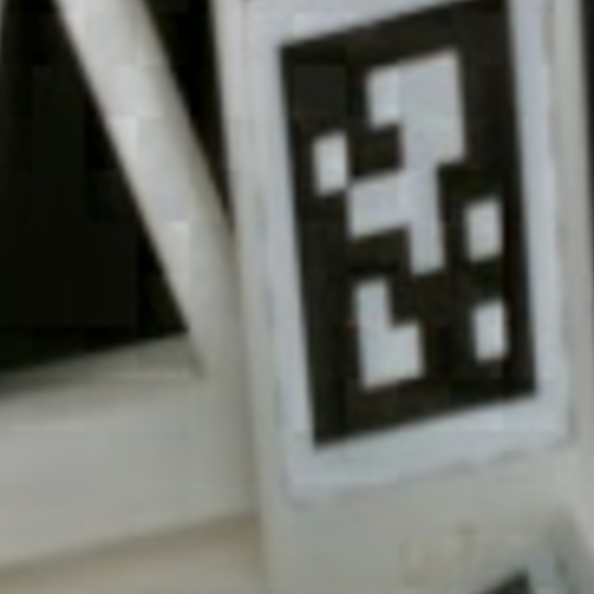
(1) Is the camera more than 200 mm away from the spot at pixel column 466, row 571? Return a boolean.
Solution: False
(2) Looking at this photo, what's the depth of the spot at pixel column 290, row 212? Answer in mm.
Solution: About 87 mm
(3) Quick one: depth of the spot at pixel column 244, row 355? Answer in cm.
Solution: About 9.5 cm
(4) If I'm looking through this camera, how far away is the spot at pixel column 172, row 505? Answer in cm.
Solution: About 9.6 cm
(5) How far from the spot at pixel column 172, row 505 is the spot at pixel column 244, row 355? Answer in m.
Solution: About 0.010 m
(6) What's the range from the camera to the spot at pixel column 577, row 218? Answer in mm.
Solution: About 86 mm
